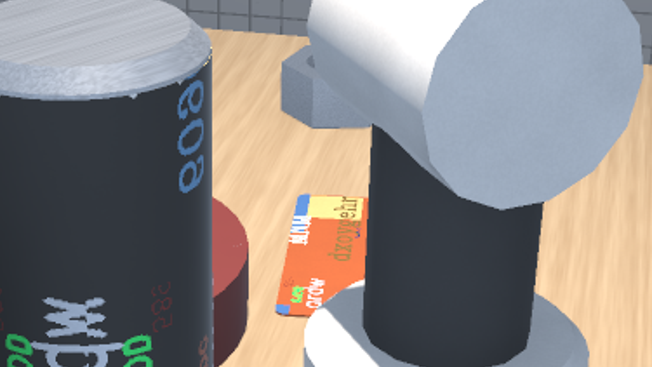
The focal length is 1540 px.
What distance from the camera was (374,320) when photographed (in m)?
0.39

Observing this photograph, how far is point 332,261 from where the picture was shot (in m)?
0.50

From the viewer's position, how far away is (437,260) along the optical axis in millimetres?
366

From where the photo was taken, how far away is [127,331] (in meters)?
0.30

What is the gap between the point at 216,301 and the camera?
1.417 ft

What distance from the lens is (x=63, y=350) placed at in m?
0.30

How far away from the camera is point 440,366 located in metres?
0.38

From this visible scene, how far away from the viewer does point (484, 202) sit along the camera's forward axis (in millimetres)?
348

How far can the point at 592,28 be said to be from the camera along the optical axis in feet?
1.12
